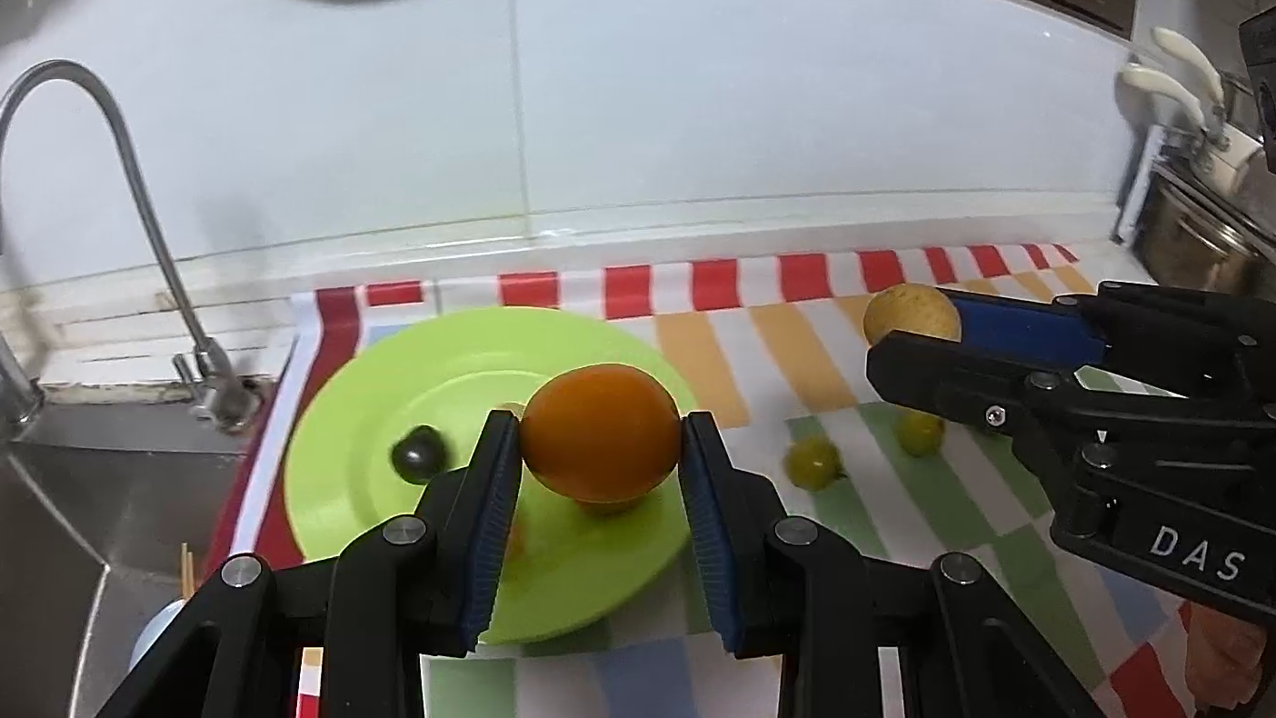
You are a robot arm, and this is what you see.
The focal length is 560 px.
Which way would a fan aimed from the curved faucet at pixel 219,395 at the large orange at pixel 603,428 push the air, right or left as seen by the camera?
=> right
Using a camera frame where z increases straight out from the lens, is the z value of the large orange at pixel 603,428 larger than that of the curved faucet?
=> no
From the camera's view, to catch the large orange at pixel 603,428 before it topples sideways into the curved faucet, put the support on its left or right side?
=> left
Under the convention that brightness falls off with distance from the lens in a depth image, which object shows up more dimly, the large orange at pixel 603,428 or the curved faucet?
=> the curved faucet
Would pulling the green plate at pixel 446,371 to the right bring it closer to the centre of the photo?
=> yes
